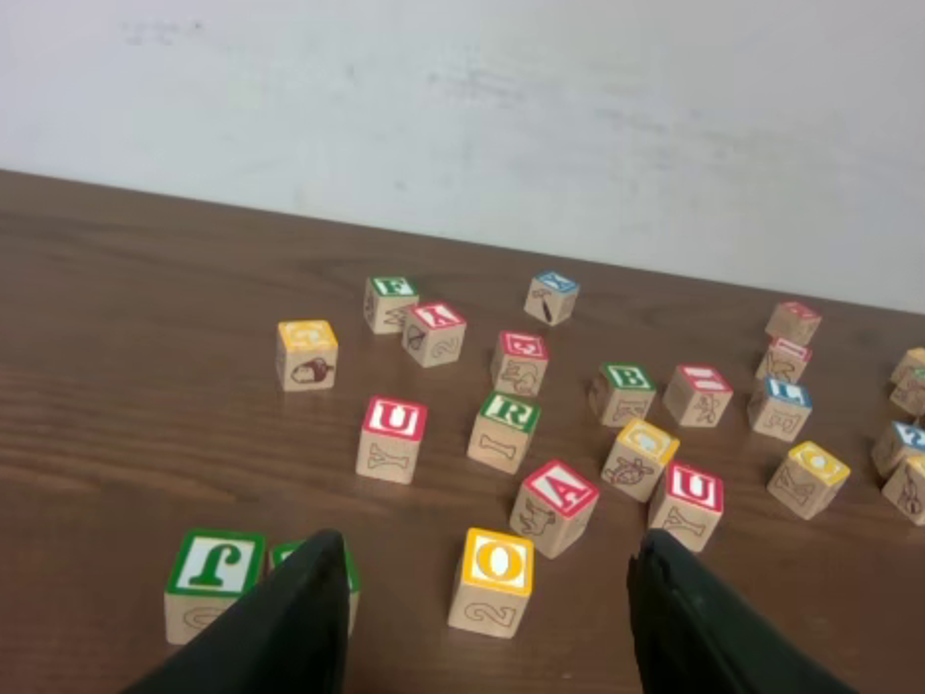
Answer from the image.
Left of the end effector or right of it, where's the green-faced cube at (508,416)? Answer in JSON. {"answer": "right"}
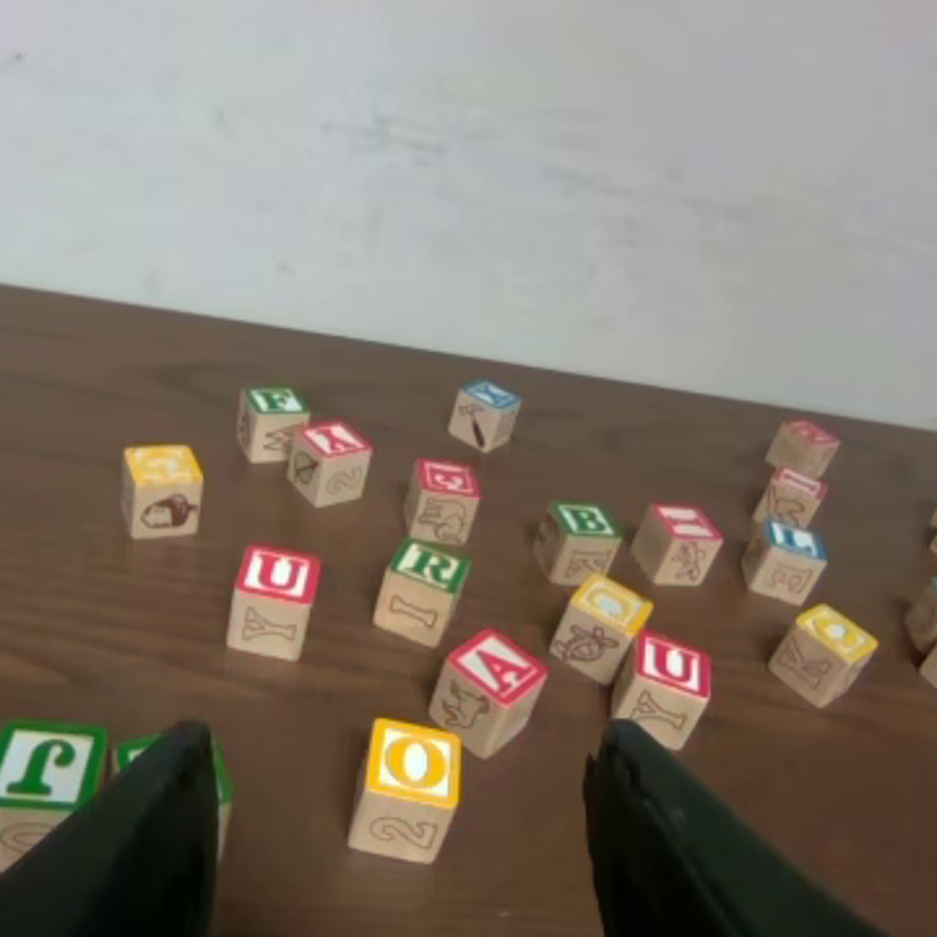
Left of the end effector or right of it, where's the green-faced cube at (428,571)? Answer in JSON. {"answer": "right"}
